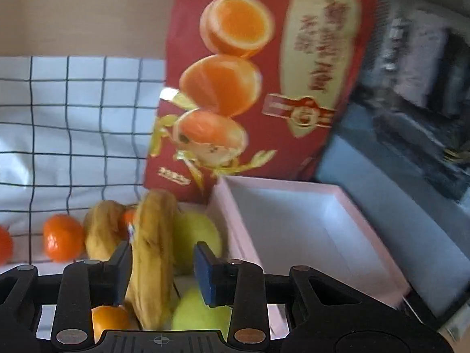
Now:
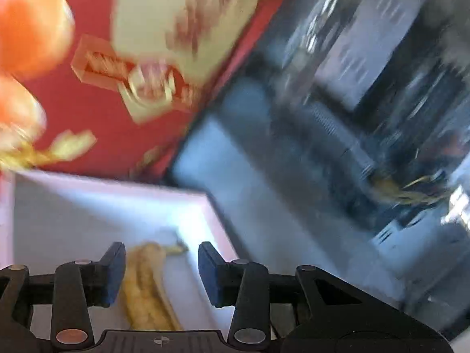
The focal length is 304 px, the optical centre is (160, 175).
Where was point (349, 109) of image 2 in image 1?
[423, 109]
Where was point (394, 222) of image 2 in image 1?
[469, 188]
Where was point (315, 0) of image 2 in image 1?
[384, 35]
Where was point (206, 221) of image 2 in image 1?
[344, 202]
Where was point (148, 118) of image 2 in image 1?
[303, 134]
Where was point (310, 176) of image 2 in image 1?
[407, 164]
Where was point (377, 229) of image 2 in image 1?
[460, 195]
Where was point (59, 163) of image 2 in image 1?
[253, 169]
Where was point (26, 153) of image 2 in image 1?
[233, 164]
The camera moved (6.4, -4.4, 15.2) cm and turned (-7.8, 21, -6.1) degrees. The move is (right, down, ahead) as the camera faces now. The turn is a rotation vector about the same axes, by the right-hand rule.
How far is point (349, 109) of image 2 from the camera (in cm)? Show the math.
Same point in image 1: (423, 109)
Lens distortion: too large to triangulate
Estimated depth ~ 22.1 cm
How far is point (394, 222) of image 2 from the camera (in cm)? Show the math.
Same point in image 1: (469, 188)
Lens distortion: too large to triangulate
Estimated depth ~ 29.4 cm
